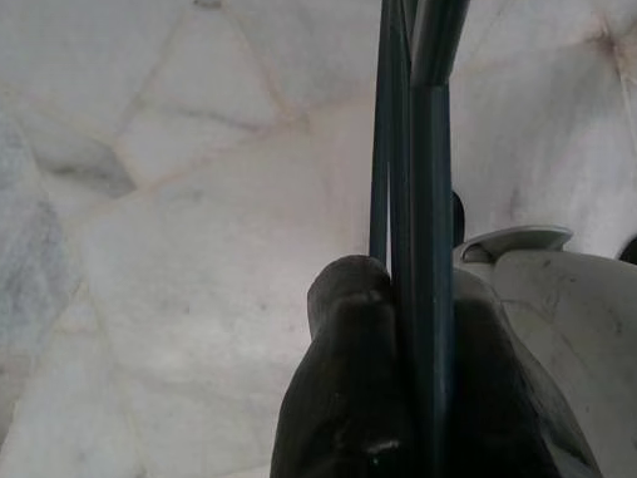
The point at (79, 176) appears at a camera distance of 0.663 m.
The distance between the lens and the point at (206, 84) is 0.631 m.
Of the two, the point at (434, 397) and the point at (489, 98), the one nearest the camera is the point at (434, 397).
The camera sees the point at (265, 210) at a depth of 0.645 m.
